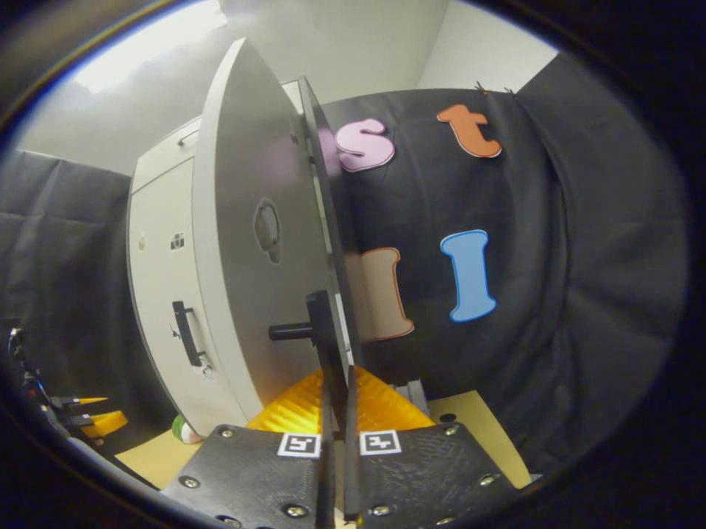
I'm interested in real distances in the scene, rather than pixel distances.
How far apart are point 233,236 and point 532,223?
0.826 metres

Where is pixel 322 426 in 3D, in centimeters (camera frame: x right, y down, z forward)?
(-1.1, 7.3, 7.3)

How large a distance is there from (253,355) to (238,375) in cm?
1.4

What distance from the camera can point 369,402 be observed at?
9.2 centimetres

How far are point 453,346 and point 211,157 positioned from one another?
80.0cm

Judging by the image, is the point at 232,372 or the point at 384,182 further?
the point at 384,182

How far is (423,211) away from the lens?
2.104 feet

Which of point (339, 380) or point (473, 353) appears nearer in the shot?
point (339, 380)

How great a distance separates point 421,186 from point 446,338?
534 millimetres

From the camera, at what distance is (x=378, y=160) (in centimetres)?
63.8

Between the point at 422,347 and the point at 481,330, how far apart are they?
0.208m

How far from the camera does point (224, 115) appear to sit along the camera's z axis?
0.320ft

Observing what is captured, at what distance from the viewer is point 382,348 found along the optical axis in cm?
69.9

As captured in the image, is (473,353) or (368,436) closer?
(368,436)

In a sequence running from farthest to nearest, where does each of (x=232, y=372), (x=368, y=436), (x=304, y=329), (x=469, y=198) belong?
(x=469, y=198), (x=304, y=329), (x=232, y=372), (x=368, y=436)

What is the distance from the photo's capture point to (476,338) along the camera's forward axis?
66.9 centimetres

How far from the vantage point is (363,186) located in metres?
0.649

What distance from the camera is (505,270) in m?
0.633

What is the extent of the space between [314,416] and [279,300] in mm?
84

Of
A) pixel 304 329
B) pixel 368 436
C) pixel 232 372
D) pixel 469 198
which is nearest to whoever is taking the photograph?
pixel 368 436

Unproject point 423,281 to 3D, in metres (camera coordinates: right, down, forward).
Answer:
(0.207, 0.054, 0.663)

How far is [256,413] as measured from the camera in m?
0.087

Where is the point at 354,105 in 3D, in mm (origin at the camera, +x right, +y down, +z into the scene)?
(15, -614, 629)
